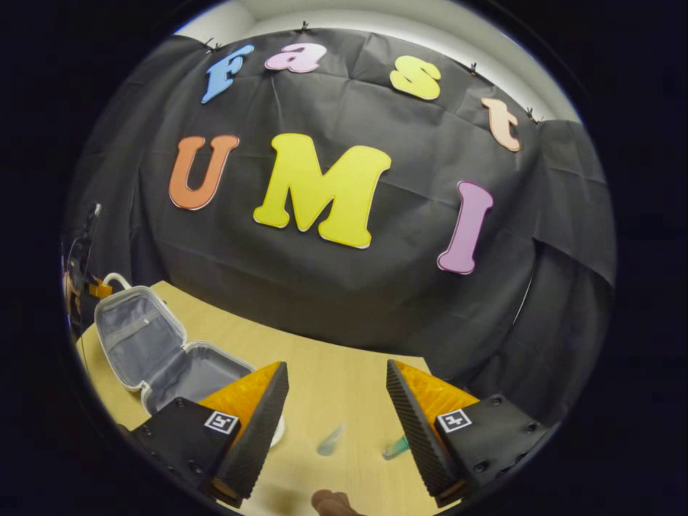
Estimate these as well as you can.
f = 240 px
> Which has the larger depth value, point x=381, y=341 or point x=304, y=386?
Point x=381, y=341
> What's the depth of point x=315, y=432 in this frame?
34.5 centimetres
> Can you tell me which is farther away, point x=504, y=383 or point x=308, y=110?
Point x=504, y=383
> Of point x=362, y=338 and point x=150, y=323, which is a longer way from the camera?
Point x=362, y=338
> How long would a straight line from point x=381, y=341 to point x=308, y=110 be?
86.9 centimetres
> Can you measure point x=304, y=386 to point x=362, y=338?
28.2 centimetres
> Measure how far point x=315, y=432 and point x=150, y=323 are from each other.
50.4 centimetres
